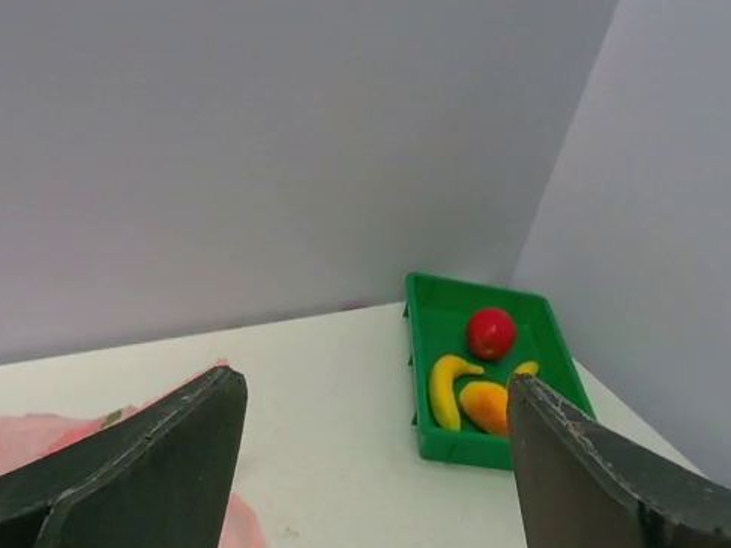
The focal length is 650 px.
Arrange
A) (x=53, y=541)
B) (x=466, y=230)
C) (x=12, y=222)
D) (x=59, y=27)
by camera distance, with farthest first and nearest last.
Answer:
(x=466, y=230), (x=12, y=222), (x=59, y=27), (x=53, y=541)

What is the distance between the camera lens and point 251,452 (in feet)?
2.480

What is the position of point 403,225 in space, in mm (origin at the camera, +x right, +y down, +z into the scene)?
(61, -74, 1022)

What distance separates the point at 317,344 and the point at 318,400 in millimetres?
117

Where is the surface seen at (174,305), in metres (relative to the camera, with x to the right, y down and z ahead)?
(-0.256, 0.043, 0.887)

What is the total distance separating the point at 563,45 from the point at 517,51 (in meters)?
0.090

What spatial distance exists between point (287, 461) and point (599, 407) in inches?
19.72

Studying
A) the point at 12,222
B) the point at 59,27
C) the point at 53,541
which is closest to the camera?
the point at 53,541

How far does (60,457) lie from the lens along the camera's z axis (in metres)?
0.091

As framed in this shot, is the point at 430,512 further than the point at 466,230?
No

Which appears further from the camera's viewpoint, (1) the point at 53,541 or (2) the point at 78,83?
(2) the point at 78,83

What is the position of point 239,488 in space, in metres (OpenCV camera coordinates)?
(-0.137, 0.234, 0.703)

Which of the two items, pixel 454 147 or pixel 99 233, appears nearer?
pixel 99 233

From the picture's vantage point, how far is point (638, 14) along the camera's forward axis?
37.73 inches

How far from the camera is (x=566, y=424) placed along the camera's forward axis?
10.4cm

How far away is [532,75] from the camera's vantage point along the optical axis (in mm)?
976

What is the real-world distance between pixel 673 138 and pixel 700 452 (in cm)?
46.2

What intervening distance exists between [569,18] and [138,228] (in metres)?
0.671

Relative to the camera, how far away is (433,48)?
86.3cm

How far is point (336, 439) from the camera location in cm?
80.5

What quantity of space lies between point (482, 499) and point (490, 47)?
603 millimetres

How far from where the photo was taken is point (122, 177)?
75.3 cm

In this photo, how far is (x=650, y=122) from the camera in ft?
3.136
